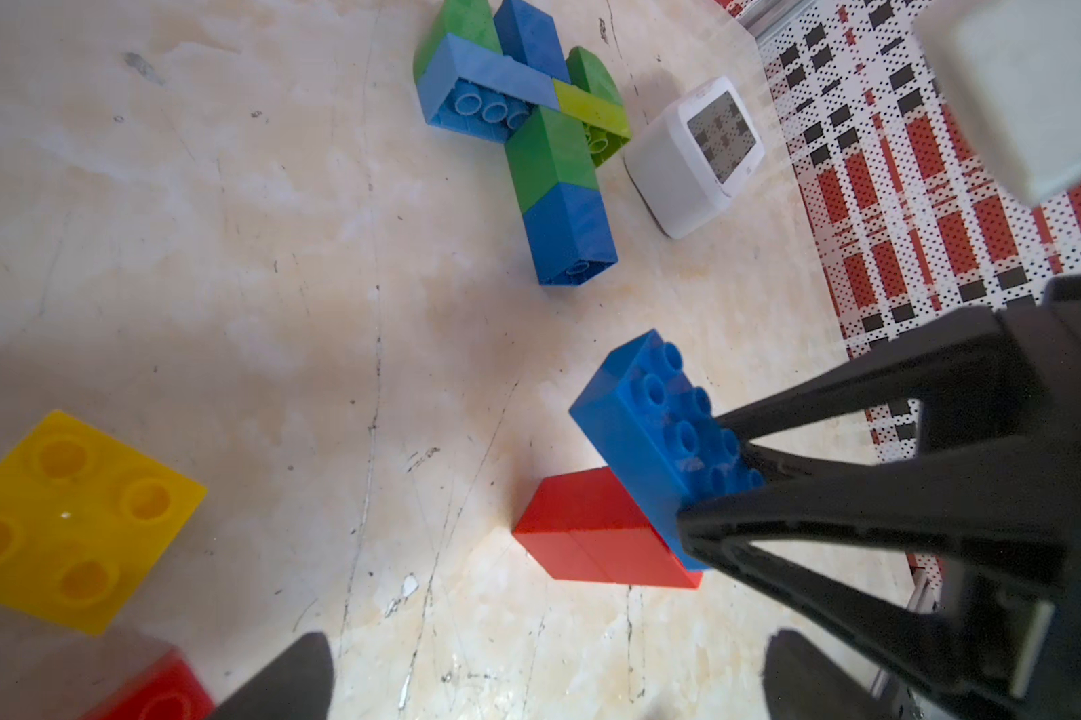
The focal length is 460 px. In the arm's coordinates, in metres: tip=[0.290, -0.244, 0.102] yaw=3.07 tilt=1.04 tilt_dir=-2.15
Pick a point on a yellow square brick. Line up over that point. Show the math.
Yellow square brick: pixel (54, 537)
Going straight down, the gripper lands at: (383, 632)
Gap right in the picture ≈ -0.084 m
Gap up in the picture ≈ 0.021 m
Picture right, in the arm's axes = (cos(yaw), sin(yaw)) = (cos(3.07), sin(3.07)) = (-0.997, 0.072)
Picture up, in the arm's axes = (-sin(yaw), cos(yaw)) = (-0.072, -0.997)
Move = gap right × picture right + gap up × picture up = -0.084 × (-0.997, 0.072) + 0.021 × (-0.072, -0.997) = (0.082, -0.027) m
Goal = tip + move = (0.290, -0.244) + (0.082, -0.027) = (0.372, -0.271) m
Distance to move = √(0.082² + (-0.027)²) = 0.086 m
Lined up before the move (within 0.02 m)? 0.086 ≥ 0.02, so no
